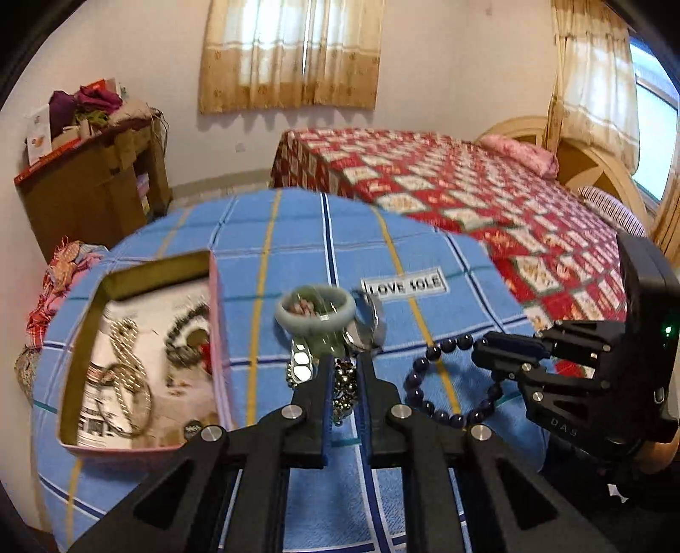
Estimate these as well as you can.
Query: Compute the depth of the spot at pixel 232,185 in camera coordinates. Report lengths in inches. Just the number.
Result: 78.4
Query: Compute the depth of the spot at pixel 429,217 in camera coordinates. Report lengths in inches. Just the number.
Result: 17.7
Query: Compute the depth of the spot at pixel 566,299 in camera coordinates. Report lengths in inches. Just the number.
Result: 11.9
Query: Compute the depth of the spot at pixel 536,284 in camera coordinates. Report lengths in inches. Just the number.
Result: 12.5
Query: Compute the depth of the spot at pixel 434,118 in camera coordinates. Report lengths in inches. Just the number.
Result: 84.8
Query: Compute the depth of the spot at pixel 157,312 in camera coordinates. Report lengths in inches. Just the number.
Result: 8.9
